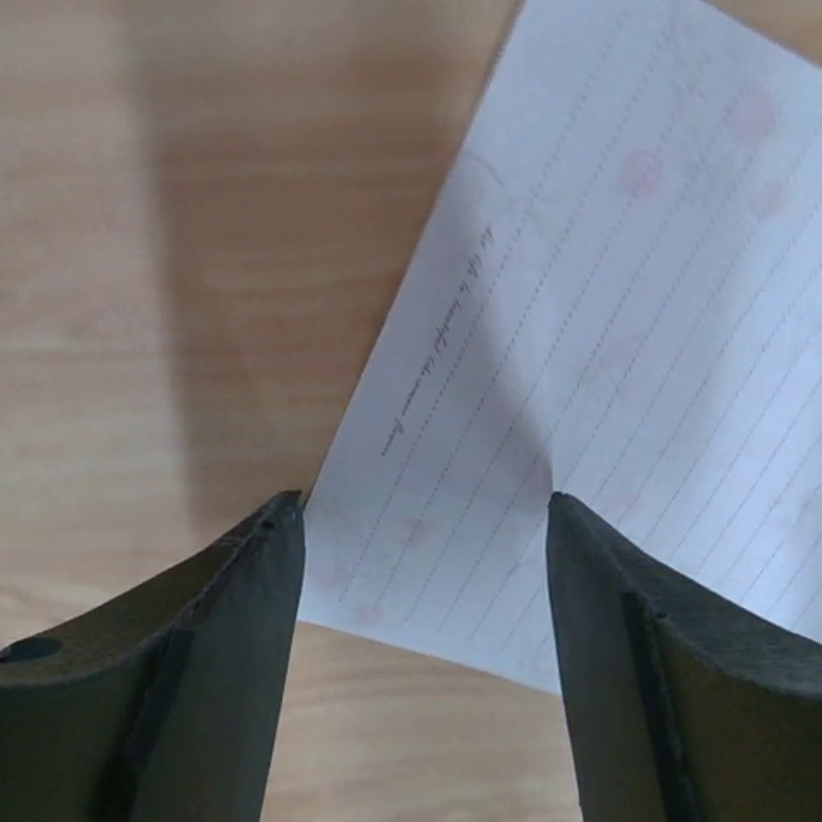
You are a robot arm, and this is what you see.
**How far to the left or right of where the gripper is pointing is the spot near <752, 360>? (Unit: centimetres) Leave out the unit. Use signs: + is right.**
6.5

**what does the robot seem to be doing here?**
it looks like the gripper is reaching down towards a sheet of paper, maybe to pick it up or move it.

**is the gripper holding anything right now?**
it doesn't seem to be holding anything, as the jaws are open above the paper, though i can't tell if they're touching it.

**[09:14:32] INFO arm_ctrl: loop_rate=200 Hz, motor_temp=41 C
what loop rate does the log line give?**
200 hz

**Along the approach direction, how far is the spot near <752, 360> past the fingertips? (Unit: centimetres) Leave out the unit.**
2.1

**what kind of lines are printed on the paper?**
the paper has rows of thin dotted or dashed lines running across it.

